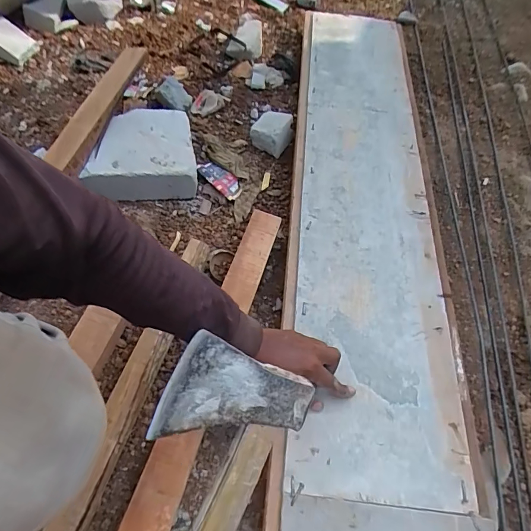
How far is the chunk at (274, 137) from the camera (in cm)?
95.9
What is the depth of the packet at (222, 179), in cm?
88.3
